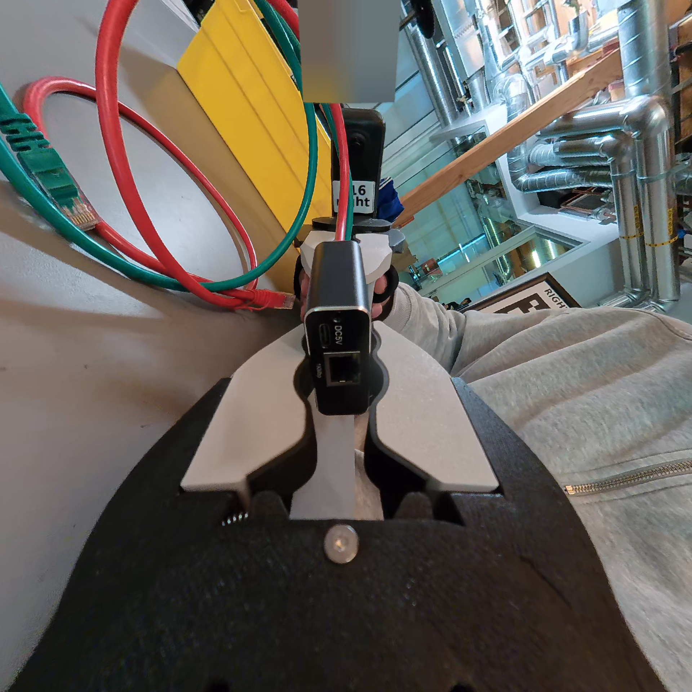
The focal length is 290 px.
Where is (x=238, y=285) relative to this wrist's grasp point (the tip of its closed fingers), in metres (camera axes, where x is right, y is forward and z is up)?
(-0.065, 0.034, 0.028)

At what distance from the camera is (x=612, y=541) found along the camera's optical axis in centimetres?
21.2

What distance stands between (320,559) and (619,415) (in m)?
0.33

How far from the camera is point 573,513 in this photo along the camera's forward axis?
5.8cm

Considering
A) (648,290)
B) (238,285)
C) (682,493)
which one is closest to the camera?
(238,285)

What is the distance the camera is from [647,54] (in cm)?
182.6

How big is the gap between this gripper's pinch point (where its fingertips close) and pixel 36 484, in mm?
116

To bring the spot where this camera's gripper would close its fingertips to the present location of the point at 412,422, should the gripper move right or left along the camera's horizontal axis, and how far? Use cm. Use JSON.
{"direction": "right", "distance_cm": 1.9}

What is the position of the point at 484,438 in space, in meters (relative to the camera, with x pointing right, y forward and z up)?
(0.035, 0.073, -0.023)

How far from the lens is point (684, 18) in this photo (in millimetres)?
1923

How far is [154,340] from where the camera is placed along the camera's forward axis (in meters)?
0.13

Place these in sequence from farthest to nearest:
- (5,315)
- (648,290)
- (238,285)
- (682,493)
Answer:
(648,290)
(682,493)
(238,285)
(5,315)

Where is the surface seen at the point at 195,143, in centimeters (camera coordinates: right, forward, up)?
(-14.3, 27.5, 19.1)

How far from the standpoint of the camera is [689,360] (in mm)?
273

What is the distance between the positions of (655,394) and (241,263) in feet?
1.25

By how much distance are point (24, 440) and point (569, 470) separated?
34.0 cm

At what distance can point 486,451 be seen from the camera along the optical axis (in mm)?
70

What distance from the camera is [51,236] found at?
0.12 meters

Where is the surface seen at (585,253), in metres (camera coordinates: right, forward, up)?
(2.262, 2.737, 0.875)

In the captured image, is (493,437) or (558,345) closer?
(493,437)

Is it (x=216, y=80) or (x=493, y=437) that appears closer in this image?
(x=493, y=437)

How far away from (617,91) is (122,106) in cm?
375.8

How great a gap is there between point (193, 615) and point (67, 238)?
15.0 centimetres

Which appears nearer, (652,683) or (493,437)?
(652,683)

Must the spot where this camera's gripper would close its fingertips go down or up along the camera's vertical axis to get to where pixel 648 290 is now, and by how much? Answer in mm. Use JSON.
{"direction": "up", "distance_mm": 484}

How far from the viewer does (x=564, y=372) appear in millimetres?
309

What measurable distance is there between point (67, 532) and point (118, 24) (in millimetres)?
159
